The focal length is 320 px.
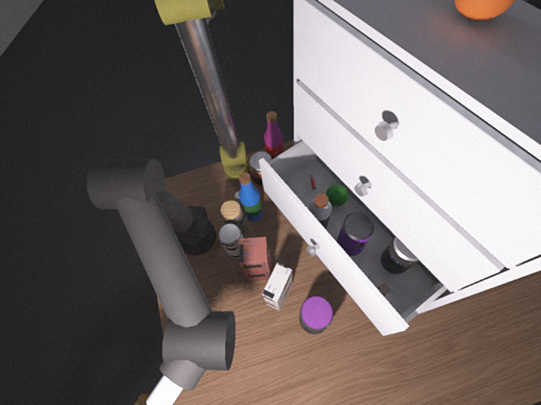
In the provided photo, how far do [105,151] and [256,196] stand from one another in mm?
1541

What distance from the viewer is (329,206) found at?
2.353 ft

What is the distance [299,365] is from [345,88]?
0.701 m

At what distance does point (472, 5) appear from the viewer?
0.357 metres

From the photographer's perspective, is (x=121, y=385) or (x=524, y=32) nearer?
(x=524, y=32)

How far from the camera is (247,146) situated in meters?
1.963

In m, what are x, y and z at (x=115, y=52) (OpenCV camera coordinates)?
(-1.198, -1.157, 2.442)

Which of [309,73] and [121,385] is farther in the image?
[121,385]

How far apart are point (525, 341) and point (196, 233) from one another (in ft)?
2.995

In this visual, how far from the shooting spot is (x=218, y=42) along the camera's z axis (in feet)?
7.924

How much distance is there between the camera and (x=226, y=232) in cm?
86.6

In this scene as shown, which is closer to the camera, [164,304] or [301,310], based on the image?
[164,304]

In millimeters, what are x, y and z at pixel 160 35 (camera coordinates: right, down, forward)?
(-868, -1323, 2499)

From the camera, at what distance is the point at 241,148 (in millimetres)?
1000

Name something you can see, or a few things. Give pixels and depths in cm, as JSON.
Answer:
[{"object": "box", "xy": [278, 287], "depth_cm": 76.1}, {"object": "can", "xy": [355, 233], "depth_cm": 66.8}, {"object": "bottle", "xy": [250, 198], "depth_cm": 89.5}]

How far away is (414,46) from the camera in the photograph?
37.4 cm

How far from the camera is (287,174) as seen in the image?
2.812ft

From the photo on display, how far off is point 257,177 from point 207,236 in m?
0.242
